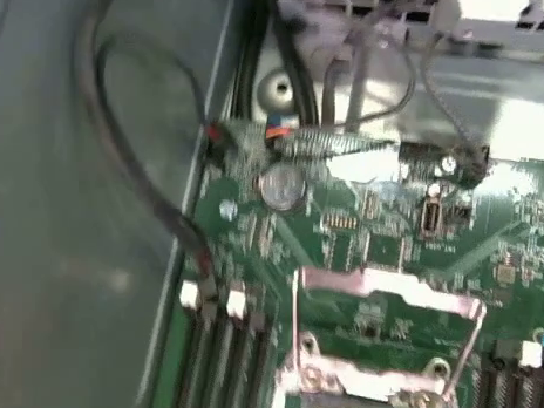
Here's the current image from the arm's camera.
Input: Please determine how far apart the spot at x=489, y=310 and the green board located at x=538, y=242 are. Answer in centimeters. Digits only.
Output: 3.6
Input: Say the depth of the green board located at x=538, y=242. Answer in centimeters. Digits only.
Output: 18.7
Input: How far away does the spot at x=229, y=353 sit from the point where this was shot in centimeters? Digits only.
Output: 19.8
